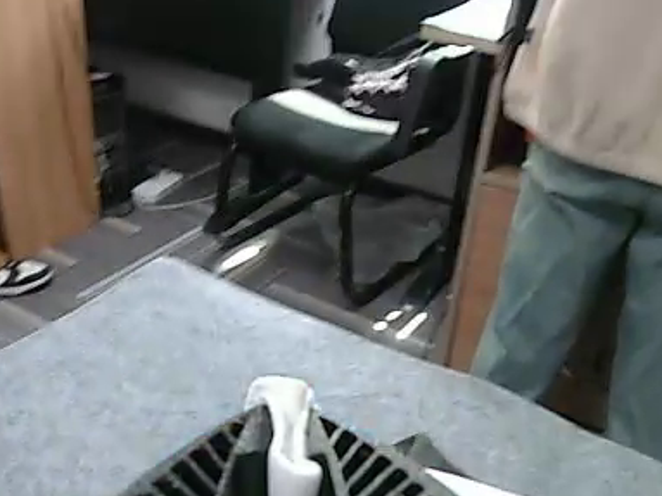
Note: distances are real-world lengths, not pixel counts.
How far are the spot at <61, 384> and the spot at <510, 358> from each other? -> Around 0.68m.
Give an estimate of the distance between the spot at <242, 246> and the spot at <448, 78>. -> I get 0.70m.
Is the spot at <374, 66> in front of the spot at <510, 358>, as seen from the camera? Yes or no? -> No.
